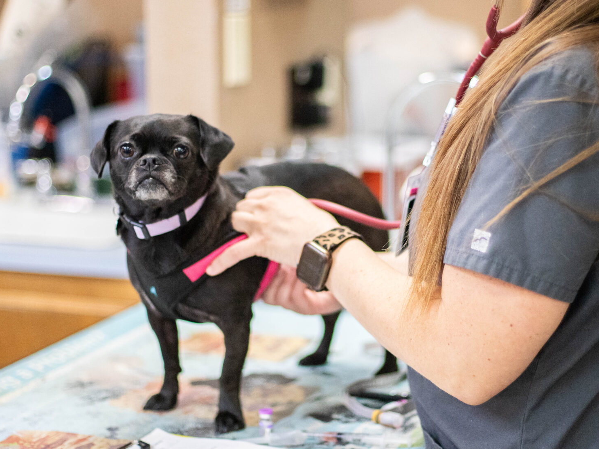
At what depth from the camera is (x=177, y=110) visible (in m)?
2.27

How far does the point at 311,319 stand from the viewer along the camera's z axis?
180 centimetres

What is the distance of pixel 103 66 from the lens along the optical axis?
10.1 ft

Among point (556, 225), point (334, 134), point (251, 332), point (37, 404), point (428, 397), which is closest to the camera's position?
point (556, 225)

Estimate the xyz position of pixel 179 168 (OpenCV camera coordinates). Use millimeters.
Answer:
(-158, -74, 1144)

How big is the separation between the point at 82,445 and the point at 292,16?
170 centimetres

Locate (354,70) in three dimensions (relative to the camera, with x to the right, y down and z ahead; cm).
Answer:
(20, -57, 316)

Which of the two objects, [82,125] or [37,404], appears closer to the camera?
[37,404]

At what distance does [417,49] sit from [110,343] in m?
1.97

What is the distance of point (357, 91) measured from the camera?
3171 millimetres

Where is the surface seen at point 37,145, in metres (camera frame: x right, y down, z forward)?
(-0.84, -0.25, 2.81)

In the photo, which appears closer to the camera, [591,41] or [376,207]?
[591,41]

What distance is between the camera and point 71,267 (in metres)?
2.11

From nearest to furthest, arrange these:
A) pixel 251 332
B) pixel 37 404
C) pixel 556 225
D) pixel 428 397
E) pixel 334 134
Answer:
pixel 556 225
pixel 428 397
pixel 37 404
pixel 251 332
pixel 334 134

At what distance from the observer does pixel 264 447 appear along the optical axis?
1.18 m

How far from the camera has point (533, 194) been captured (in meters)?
0.82

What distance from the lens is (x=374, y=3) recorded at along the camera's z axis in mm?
3475

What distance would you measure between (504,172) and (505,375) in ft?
0.68

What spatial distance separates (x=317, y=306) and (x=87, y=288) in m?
0.95

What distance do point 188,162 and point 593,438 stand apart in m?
0.61

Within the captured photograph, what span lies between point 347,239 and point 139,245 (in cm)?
32

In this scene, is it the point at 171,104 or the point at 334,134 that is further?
the point at 334,134

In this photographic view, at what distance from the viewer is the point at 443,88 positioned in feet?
10.3
